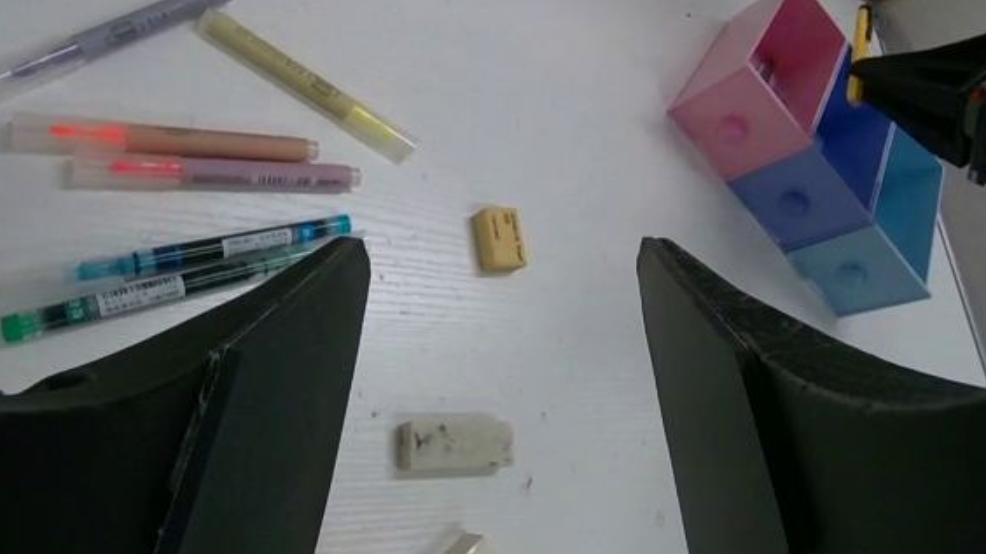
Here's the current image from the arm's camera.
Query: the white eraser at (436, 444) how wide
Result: 23 mm
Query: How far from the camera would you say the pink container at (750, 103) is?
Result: 474 mm.
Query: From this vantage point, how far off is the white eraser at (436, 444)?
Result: I'd estimate 304 mm.
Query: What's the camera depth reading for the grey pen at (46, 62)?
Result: Somewhere near 273 mm.
